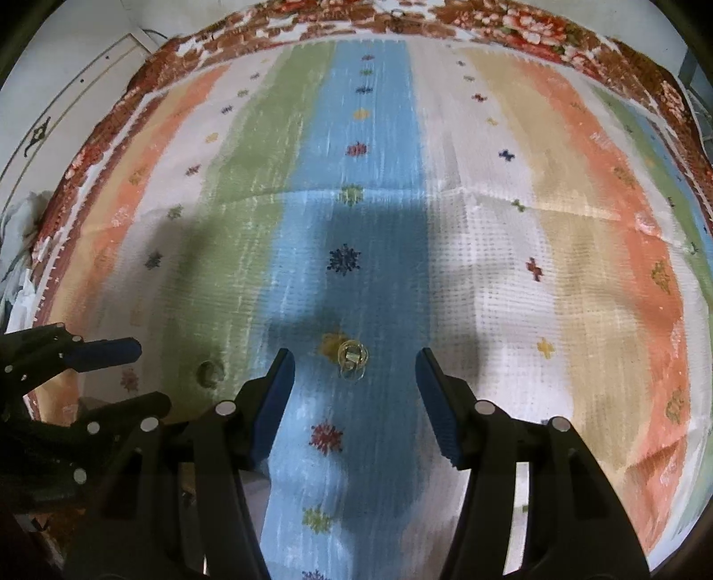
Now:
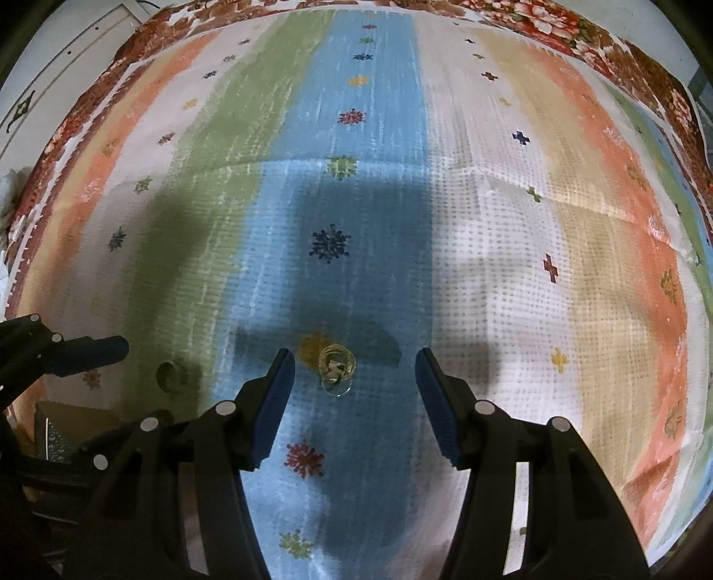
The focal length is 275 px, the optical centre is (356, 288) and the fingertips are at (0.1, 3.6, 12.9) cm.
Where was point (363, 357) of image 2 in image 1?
[373, 350]
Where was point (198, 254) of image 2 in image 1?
[232, 272]
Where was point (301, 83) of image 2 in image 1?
[310, 118]
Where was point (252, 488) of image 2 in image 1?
[279, 470]
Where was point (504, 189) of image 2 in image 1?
[489, 204]
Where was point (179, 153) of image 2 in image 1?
[207, 184]
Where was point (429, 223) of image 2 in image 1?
[425, 238]
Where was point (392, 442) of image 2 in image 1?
[400, 420]
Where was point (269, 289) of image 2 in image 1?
[295, 298]
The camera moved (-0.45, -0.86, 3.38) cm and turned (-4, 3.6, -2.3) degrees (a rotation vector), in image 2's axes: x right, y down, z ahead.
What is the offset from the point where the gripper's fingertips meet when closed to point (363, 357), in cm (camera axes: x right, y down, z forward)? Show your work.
In image 1: (373, 350)
Lens distortion: small
Without the rotation = (373, 350) rotated by (4, -3.6, 2.3) degrees = (354, 330)
Disparity in y = 330 - 357 = -27 px
Pixels from centre = 330 - 288 = 42 px
Depth = (focal length * move down - pixels from centre * move ahead) / disparity = (275 * (-0.86) - 42 * 3.38) / (-27) = (-236.5 - 141.96) / (-27) = -378.46 / (-27) = 14.0 cm
Right of the camera = (x - centre x) * depth / focal length = (363 - 356) * 14.0 / 275 = 0.4 cm
Down from the camera = (y - centre y) * depth / focal length = (357 - 288) * 14.0 / 275 = 3.5 cm
From the fingertips = (right, down, depth) - fingertips = (0.4, 3.5, 14.0) - (0.1, 3.6, 12.9) = (0.3, -0.1, 1.1) cm
Between the fingers? maybe
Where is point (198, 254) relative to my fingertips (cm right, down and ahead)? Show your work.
In image 1: (232, 272)
Lens distortion: too large to triangulate
Depth ≈ 15.8 cm
Right of the camera ≈ -10.4 cm
Down from the camera ≈ -2.2 cm
From the fingertips = (right, down, depth) - fingertips = (-10.4, -2.2, 15.8) - (0.1, 3.6, 12.9) = (-10.5, -5.8, 2.9) cm
Between the fingers? no
